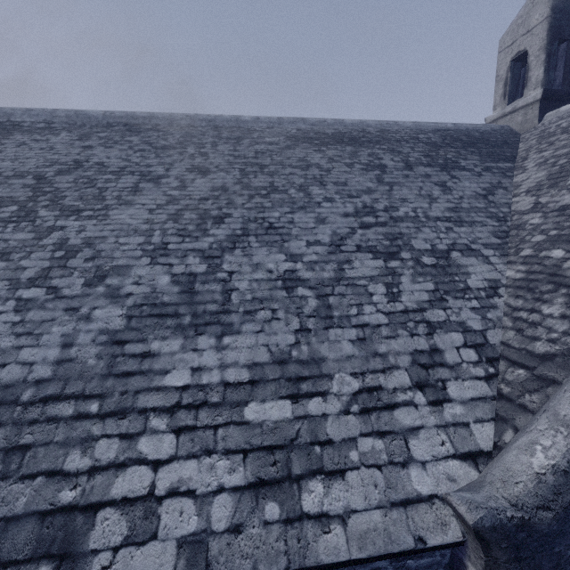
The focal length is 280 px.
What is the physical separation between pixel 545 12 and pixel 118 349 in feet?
44.1

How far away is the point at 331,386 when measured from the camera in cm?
350

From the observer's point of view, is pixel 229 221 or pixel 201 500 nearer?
pixel 201 500

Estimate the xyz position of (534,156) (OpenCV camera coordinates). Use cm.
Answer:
(615, -317, 702)

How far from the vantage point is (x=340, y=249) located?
497 centimetres

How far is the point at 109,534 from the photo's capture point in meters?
2.53

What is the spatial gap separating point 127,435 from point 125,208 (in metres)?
3.92

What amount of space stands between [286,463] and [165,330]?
86.0 inches

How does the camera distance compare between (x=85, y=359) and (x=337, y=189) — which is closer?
(x=85, y=359)

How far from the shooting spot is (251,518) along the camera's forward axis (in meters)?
2.68

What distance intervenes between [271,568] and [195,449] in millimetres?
1216

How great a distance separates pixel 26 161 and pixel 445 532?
9244 millimetres

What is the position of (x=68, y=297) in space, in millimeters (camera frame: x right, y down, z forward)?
(-3004, 179, 3947)

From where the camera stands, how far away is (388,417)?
334cm

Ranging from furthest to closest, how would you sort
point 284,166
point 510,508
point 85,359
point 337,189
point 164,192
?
1. point 284,166
2. point 337,189
3. point 164,192
4. point 85,359
5. point 510,508

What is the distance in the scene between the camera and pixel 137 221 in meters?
5.02

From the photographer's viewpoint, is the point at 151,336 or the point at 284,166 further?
the point at 284,166

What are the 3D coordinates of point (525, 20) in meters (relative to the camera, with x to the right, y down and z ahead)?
(7.24, -7.94, 8.57)

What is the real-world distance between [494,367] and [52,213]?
7.41 metres

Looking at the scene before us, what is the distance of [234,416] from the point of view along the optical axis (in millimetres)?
3211

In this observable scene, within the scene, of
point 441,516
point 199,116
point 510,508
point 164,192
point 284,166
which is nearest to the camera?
point 510,508

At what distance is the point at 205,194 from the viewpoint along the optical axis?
5.67 m

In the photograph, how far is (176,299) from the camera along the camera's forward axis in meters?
4.08
